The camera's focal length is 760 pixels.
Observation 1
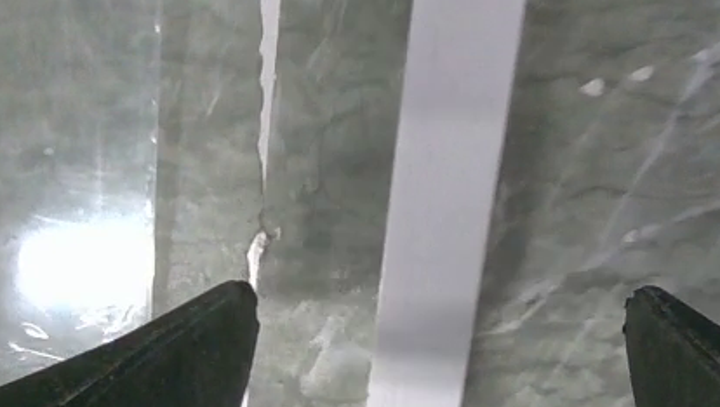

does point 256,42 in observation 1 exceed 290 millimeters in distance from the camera No
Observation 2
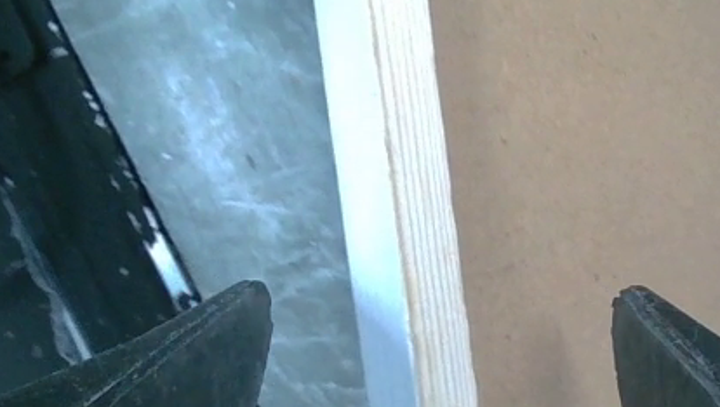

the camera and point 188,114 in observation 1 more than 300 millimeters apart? No
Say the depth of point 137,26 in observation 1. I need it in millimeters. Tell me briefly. That's 166 millimeters.
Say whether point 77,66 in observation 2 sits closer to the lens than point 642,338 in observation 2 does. No
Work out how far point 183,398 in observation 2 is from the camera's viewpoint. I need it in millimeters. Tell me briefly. Close to 111 millimeters.
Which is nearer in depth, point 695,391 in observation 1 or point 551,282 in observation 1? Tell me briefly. Point 695,391 in observation 1, it seems.
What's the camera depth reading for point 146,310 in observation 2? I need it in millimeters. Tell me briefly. 404 millimeters or so.
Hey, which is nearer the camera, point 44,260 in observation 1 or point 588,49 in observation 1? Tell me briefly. Point 588,49 in observation 1 is closest.
